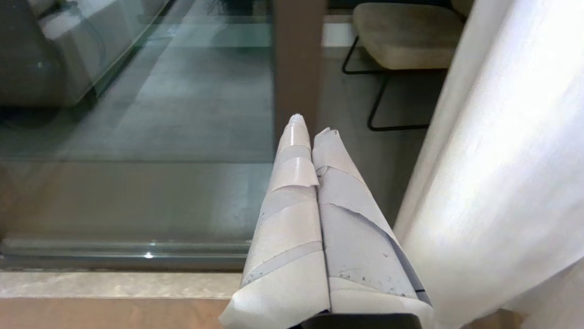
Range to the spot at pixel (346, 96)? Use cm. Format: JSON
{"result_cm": 183.3}
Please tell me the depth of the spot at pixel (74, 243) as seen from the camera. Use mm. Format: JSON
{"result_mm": 1021}
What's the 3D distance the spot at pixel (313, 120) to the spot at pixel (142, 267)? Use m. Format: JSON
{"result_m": 0.742}
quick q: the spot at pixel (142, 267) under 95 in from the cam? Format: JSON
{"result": true}
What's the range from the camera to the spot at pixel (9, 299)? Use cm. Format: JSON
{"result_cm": 97.2}
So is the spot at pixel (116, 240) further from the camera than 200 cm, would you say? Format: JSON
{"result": false}
